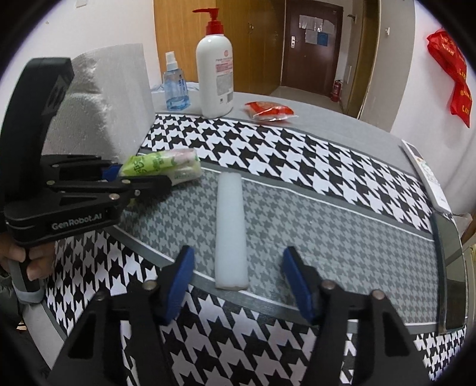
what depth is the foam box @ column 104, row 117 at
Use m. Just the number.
0.139
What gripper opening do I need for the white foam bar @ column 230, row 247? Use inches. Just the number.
0.9
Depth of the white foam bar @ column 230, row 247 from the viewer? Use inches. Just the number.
4.9
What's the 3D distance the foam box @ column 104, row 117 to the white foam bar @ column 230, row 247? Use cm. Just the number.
18.3
